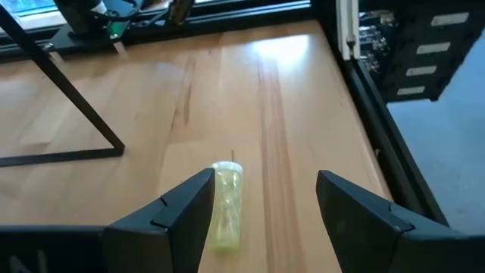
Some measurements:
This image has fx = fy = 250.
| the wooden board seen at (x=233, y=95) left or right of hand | Left. |
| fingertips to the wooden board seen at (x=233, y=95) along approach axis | 18.3 centimetres. |
